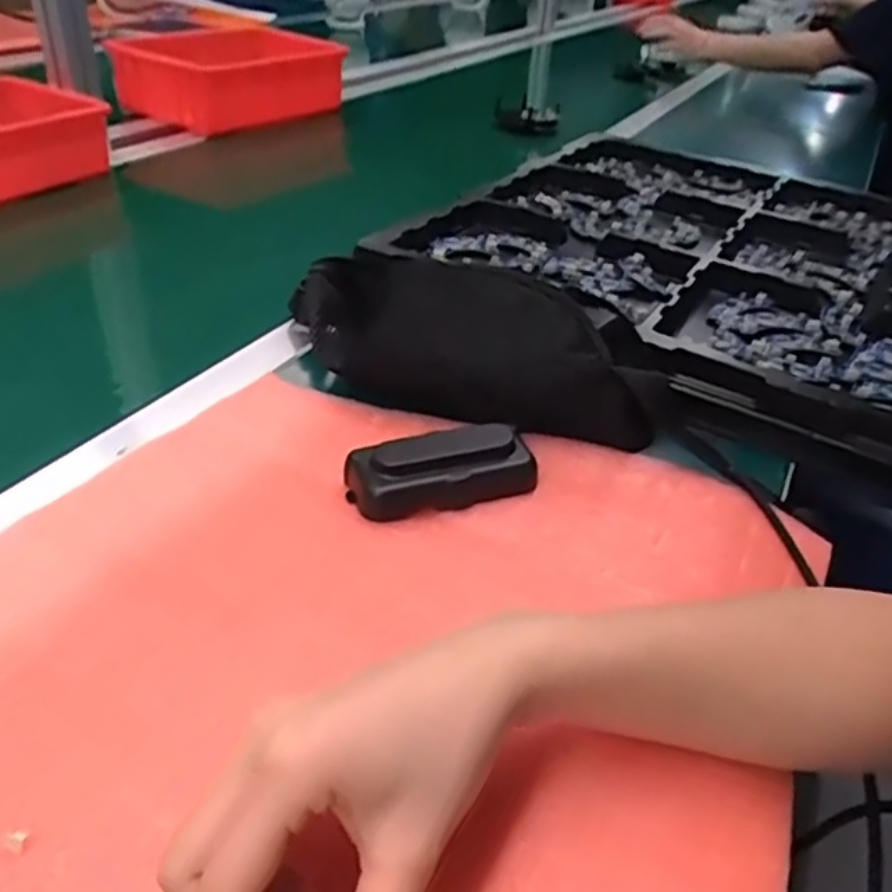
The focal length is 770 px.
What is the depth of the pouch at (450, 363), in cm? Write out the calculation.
Edges: (291, 313), (621, 373)
Real size ~ 22.1 cm
Size in the image = sqrt((621 - 291)**2 + (373 - 313)**2) = 335 px
Depth = focal length * real size / size in the image = 770 * 22.1 / 335 = 50.8 cm
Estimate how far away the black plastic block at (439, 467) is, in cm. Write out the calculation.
Edges: (345, 494), (535, 457)
Real size ~ 10.9 cm
Size in the image = sqrt((535 - 345)**2 + (494 - 457)**2) = 194 px
Depth = focal length * real size / size in the image = 770 * 10.9 / 194 = 43.3 cm
